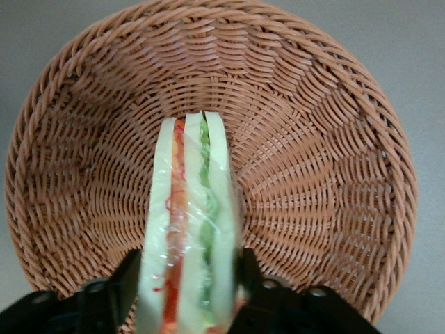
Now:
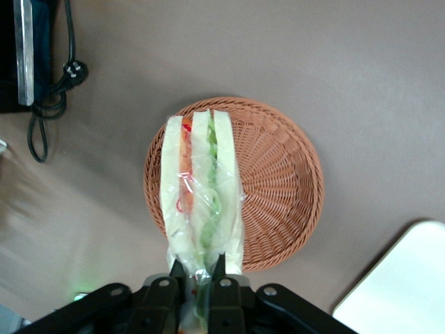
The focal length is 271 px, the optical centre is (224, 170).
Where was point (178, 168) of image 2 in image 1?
moved
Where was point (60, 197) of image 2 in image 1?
out of view
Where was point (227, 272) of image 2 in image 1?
moved
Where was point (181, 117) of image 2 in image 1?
moved
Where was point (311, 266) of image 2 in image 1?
out of view
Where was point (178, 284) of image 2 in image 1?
on the gripper
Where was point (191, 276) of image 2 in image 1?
moved
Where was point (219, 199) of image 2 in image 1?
moved
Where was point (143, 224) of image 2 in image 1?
[2, 223]
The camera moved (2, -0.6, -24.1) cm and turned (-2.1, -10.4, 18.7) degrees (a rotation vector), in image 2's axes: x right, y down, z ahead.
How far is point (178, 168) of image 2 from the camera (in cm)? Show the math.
In image 1: it moved, so can't triangulate
Estimated depth ~ 14.1 cm
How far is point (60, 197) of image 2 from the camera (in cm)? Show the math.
In image 1: out of view, so can't triangulate
Estimated depth ~ 57.5 cm
